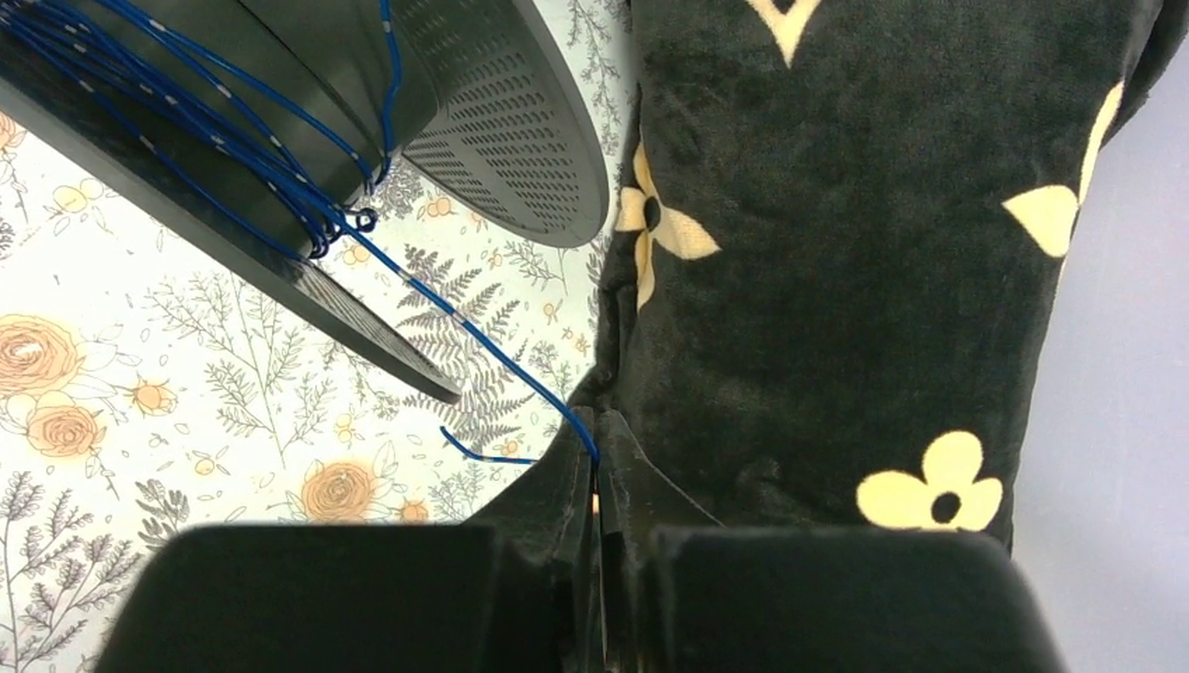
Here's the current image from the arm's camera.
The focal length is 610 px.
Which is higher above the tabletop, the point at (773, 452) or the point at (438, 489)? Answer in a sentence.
The one that's higher is the point at (773, 452).
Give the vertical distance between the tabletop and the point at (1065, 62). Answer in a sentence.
Relative to the tabletop, the height of the point at (1065, 62) is 23.8 cm.
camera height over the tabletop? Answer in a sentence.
The lens's height over the tabletop is 38.6 cm.
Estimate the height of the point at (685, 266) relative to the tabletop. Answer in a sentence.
The point at (685, 266) is 9.1 cm above the tabletop.
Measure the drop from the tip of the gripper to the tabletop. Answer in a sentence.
To bring its tips level with the tabletop, the hand must descend 27.0 cm.
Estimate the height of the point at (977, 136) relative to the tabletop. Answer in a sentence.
Measured up from the tabletop, the point at (977, 136) is at 22.0 cm.
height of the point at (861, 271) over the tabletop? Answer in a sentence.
Relative to the tabletop, the height of the point at (861, 271) is 18.8 cm.
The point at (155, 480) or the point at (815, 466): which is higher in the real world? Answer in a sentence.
The one that's higher is the point at (815, 466).
